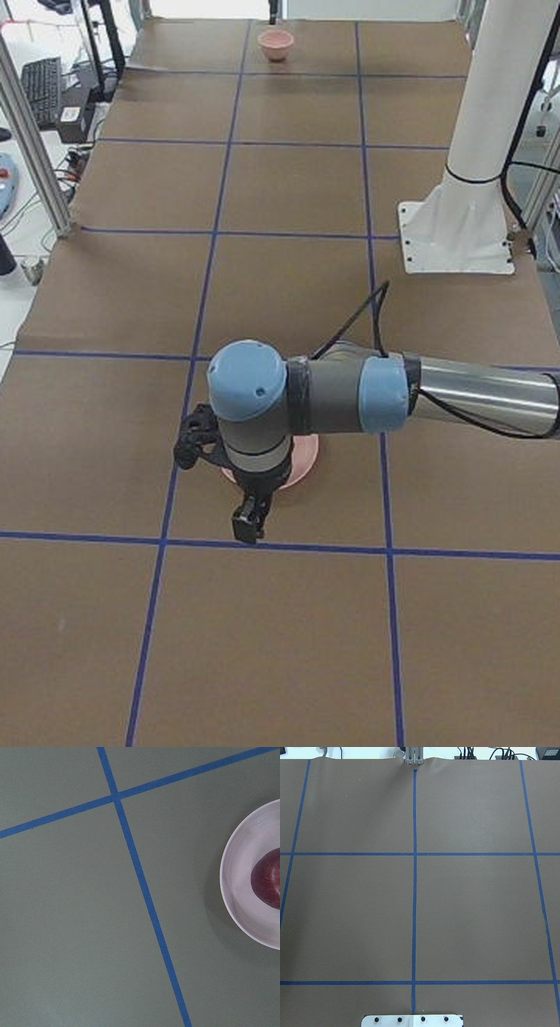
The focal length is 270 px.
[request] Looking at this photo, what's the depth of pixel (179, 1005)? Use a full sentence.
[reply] The range from the camera to pixel (179, 1005) is 0.387 metres.
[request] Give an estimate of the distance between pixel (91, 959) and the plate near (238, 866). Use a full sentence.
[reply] The Euclidean distance from pixel (91, 959) to the plate near (238, 866) measures 0.241 metres.
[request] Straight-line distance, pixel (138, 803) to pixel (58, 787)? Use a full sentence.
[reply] In the real scene, pixel (138, 803) and pixel (58, 787) are separated by 0.112 metres, point to point.
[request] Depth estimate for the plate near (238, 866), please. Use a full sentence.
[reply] The distance from the camera to the plate near (238, 866) is 0.368 metres.
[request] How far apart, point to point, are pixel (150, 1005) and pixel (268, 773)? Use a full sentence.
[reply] The direct distance between pixel (150, 1005) and pixel (268, 773) works out to 0.362 metres.
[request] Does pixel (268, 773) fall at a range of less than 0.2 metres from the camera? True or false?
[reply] False
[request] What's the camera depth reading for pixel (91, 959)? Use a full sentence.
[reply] Measured from the camera, pixel (91, 959) is 0.384 metres away.
